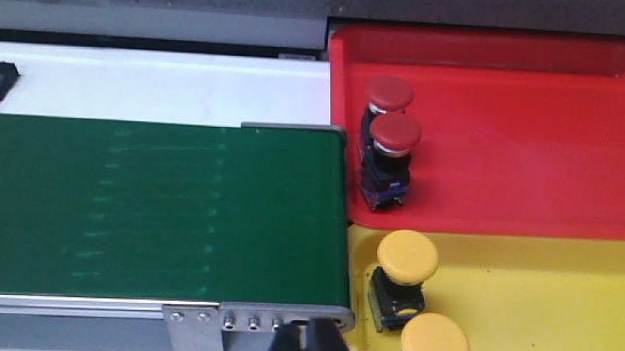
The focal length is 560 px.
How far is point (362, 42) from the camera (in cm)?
55.9
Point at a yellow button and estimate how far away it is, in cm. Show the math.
Location: (434, 344)
Edge pixels: (401, 346), (469, 346)
Size in the image = 469 - 401 = 68 px
True size ~ 3.7 cm
Depth = focal length * true size / size in the image = 560 * 3.7 / 68 = 30.5 cm
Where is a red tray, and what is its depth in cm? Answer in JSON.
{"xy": [546, 142], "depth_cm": 51.5}
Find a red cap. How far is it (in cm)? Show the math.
Location: (391, 93)
Edge pixels: (369, 82), (410, 102)
Size in the image = sqrt((410 - 369)**2 + (102 - 82)**2) = 46 px
True size ~ 3.6 cm
Depth = focal length * true size / size in the image = 560 * 3.6 / 46 = 43.8 cm
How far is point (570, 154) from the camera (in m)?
0.507
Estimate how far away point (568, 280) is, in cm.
42.3
